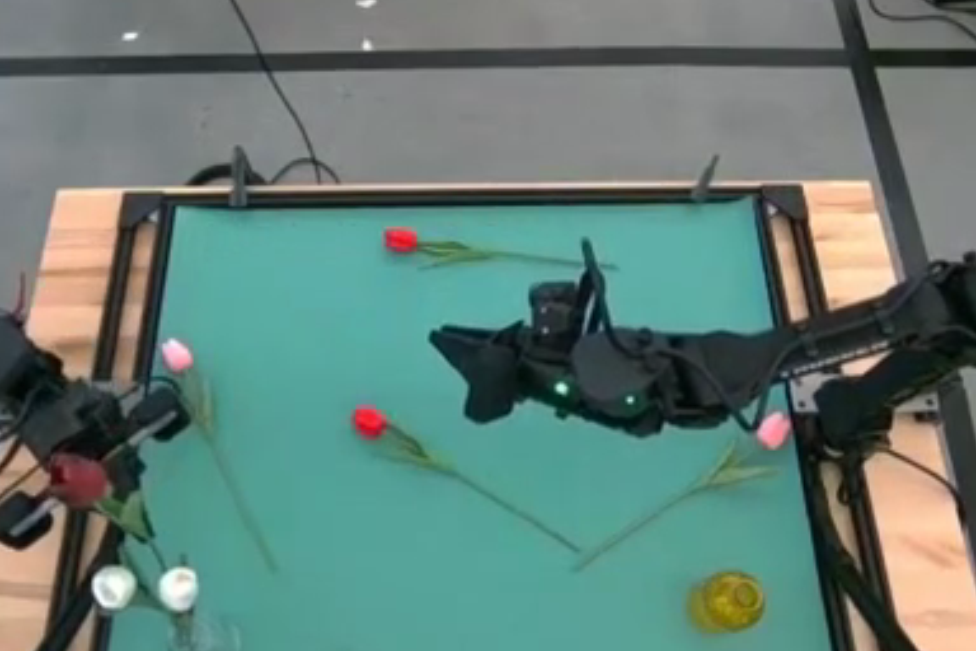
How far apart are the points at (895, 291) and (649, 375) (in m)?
0.228
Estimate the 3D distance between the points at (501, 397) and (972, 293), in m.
0.409
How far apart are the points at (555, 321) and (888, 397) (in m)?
0.396
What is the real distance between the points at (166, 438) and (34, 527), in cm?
13.4
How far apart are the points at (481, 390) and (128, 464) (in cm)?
32.3
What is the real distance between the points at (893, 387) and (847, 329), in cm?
20.4
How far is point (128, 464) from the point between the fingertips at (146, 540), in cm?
6.9
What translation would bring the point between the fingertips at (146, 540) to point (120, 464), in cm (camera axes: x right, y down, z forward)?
-2.3, -6.5, 0.4
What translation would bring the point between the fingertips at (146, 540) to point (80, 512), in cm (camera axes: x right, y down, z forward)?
-6.6, -1.9, 1.9
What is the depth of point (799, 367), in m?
0.672
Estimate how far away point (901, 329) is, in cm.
64.9
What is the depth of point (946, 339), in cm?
65.8
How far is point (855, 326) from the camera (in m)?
0.662
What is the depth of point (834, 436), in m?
0.914
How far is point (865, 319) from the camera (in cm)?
66.1
